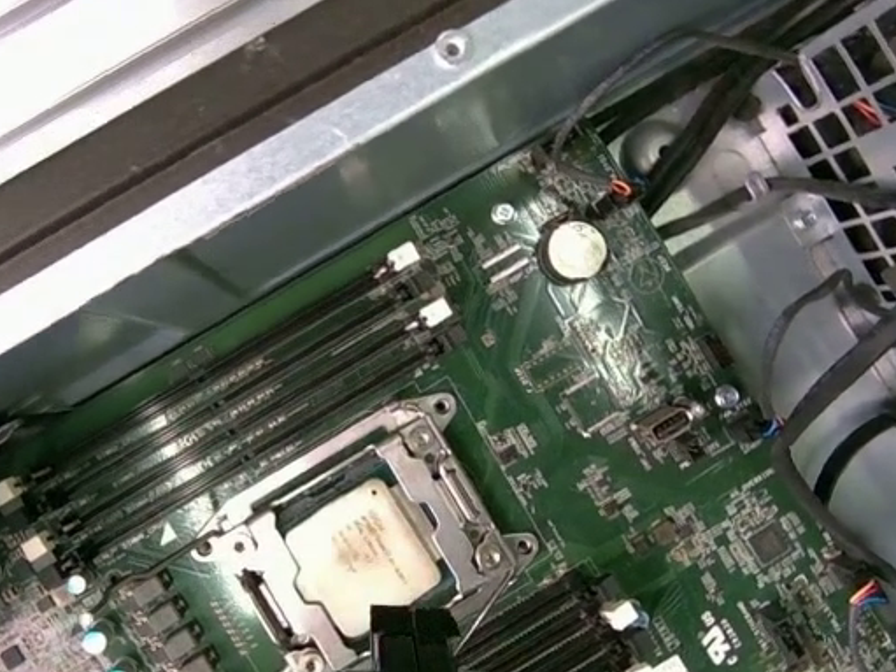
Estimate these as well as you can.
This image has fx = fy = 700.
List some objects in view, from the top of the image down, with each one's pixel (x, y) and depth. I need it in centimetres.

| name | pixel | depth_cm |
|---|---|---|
| black cable | [661, 44] | 20.2 |
| black cable | [839, 279] | 25.7 |
| black cable | [867, 297] | 25.4 |

